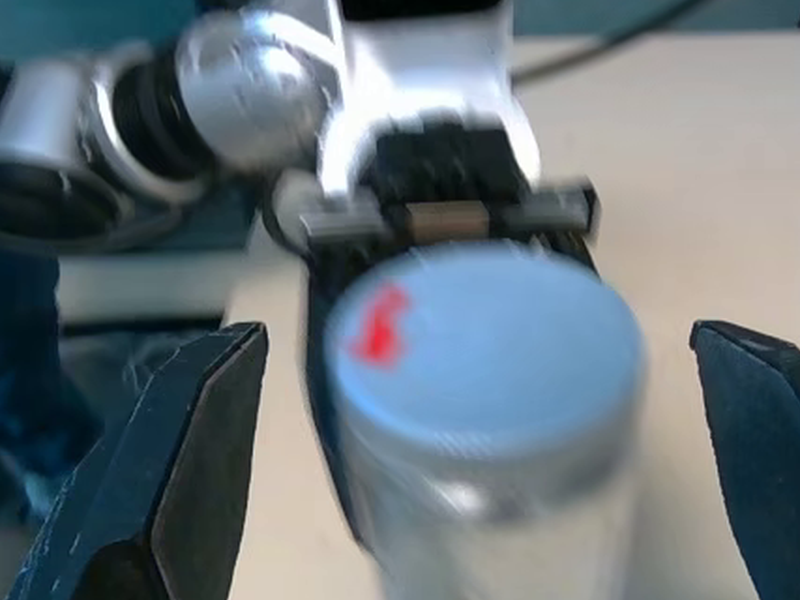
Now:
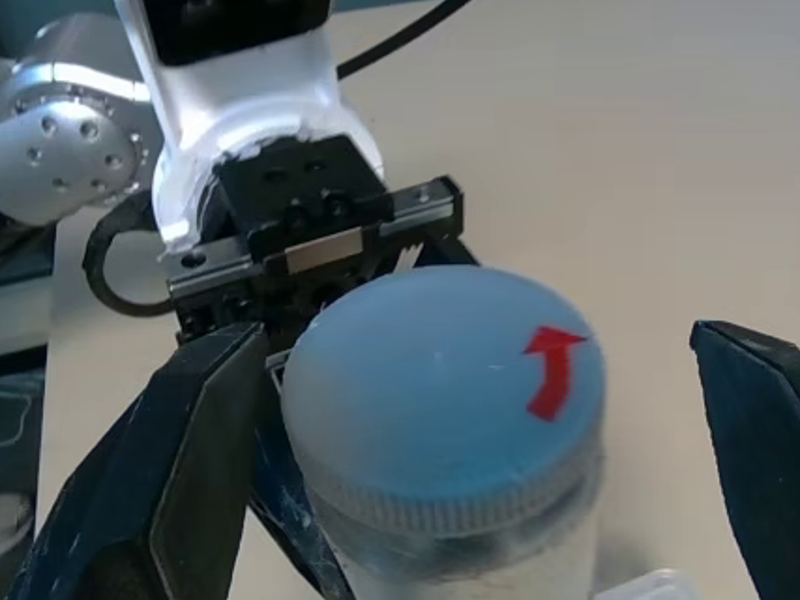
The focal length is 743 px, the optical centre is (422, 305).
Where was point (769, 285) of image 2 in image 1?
out of view
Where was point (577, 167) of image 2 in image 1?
[768, 216]
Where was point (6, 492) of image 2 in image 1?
hidden
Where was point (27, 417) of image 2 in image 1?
hidden
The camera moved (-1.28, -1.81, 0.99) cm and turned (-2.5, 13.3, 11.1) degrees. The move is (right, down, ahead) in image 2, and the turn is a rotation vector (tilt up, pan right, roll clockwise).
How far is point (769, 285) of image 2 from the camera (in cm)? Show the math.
Match in image 1: out of view, so can't triangulate
Depth by eye ~ 41.1 cm
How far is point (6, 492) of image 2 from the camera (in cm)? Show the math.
Match in image 1: hidden, so can't triangulate
Depth by eye ~ 106.8 cm
